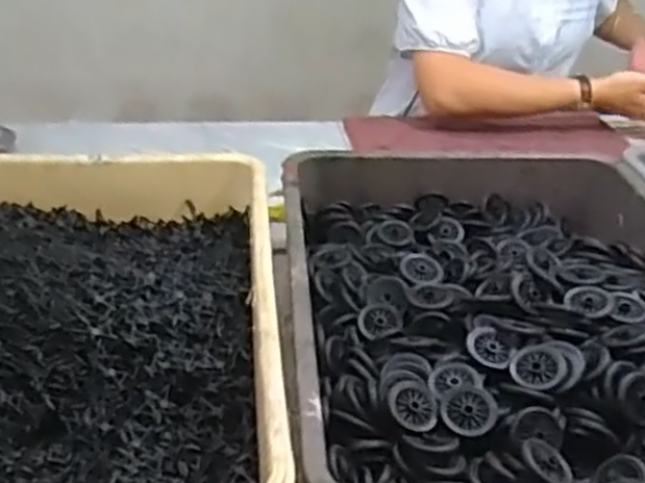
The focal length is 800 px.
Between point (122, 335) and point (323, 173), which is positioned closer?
point (122, 335)

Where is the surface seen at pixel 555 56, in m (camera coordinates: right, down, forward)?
(0.356, -0.282, 1.287)

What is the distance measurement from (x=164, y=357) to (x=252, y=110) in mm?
2061

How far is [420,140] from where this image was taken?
1142 millimetres

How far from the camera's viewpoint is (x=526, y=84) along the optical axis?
1.153 m

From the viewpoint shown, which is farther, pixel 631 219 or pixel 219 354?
pixel 631 219

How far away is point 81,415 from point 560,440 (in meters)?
0.341

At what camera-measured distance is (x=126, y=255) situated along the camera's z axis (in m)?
0.813

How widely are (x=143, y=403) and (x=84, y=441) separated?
0.052 m

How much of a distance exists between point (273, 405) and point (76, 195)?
458mm

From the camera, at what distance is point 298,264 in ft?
2.167

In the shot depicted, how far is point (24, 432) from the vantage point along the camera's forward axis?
564mm

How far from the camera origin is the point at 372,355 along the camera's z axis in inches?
24.67

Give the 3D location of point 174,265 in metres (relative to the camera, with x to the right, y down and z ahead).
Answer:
(-0.147, 0.025, 0.778)

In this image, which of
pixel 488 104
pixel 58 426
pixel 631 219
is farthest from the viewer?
pixel 488 104

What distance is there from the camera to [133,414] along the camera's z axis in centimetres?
58.2

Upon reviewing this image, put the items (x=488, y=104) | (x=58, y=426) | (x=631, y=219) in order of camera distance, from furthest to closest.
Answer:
(x=488, y=104) → (x=631, y=219) → (x=58, y=426)

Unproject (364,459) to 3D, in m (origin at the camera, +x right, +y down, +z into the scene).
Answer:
(0.027, 0.145, 0.525)

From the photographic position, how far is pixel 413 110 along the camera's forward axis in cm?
129.0

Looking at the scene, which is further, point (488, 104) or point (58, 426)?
point (488, 104)

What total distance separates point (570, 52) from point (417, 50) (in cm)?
28.5

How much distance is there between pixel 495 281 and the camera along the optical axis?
690 mm

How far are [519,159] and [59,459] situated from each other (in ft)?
1.868
